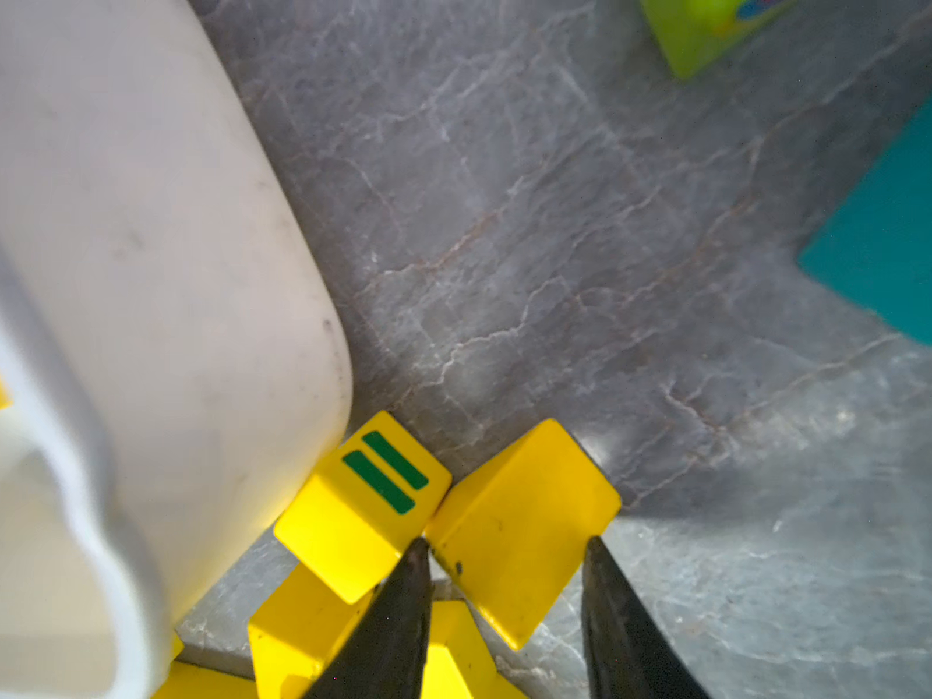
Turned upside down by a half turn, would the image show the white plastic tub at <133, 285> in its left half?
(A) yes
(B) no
B
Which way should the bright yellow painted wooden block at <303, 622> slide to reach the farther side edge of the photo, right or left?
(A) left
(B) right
B
